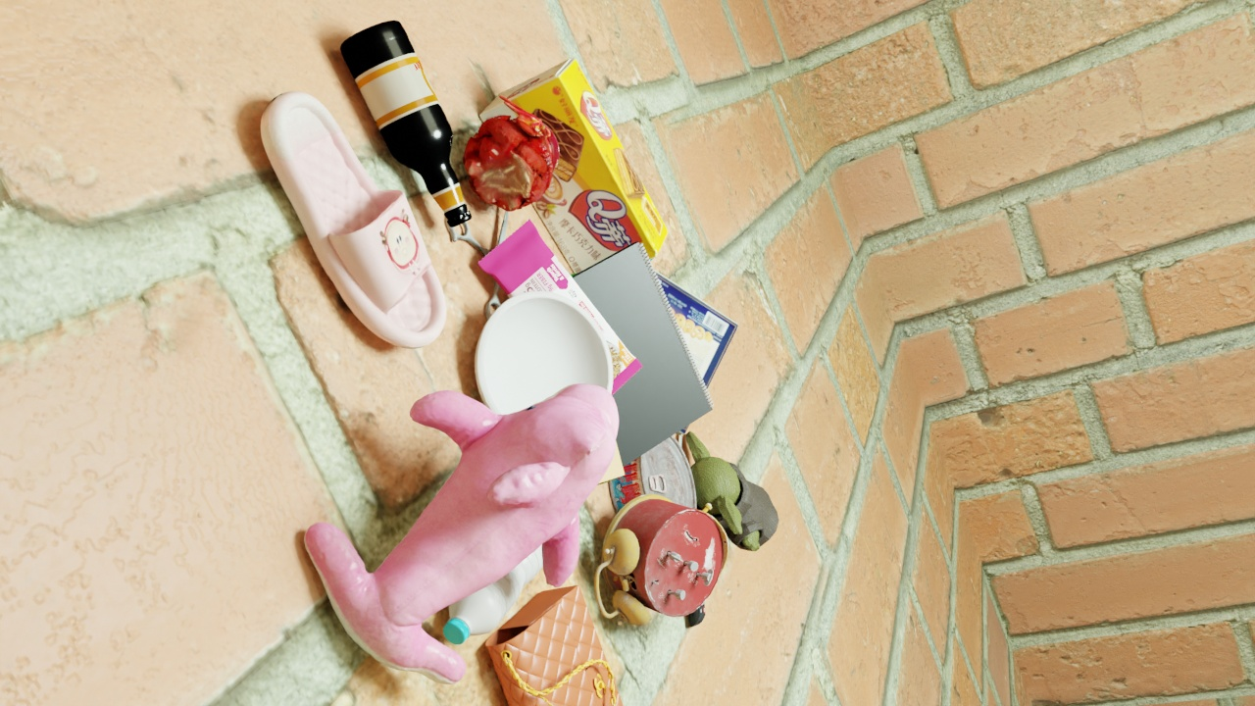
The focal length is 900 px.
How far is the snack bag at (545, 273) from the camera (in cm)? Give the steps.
Opposite edges: (502, 240), (623, 385)
Actual size ≈ 19.1 cm
Apparent size = √((623 - 502)² + (385 - 240)²) = 189 px
Depth = focal length × actual size / apparent size = 900 × 19.1 / 189 = 91.0 cm
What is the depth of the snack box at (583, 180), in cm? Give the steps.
Opposite edges: (545, 71), (652, 257)
Actual size ≈ 24.2 cm
Apparent size = √((652 - 545)² + (257 - 71)²) = 215 px
Depth = focal length × actual size / apparent size = 900 × 24.2 / 215 = 101.3 cm
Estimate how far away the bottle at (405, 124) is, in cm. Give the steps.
Opposite edges: (367, 27), (463, 224)
Actual size ≈ 19.7 cm
Apparent size = √((463 - 367)² + (224 - 27)²) = 219 px
Depth = focal length × actual size / apparent size = 900 × 19.7 / 219 = 81.0 cm
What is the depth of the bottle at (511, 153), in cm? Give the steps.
Opposite edges: (533, 114), (487, 204)
Actual size ≈ 10.2 cm
Apparent size = √((533 - 487)² + (204 - 114)²) = 101 px
Depth = focal length × actual size / apparent size = 900 × 10.2 / 101 = 90.9 cm
